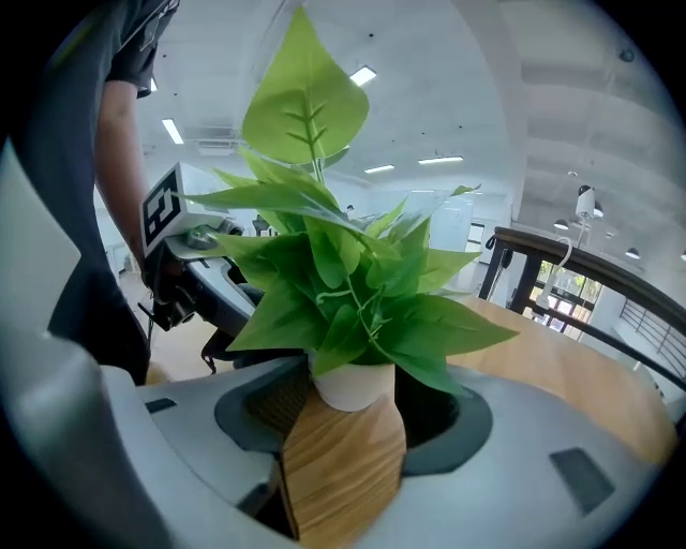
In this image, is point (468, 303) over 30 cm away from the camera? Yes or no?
Yes

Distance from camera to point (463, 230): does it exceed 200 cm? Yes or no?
Yes

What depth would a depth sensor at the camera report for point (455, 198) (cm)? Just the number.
398

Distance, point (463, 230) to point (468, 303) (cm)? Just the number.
482

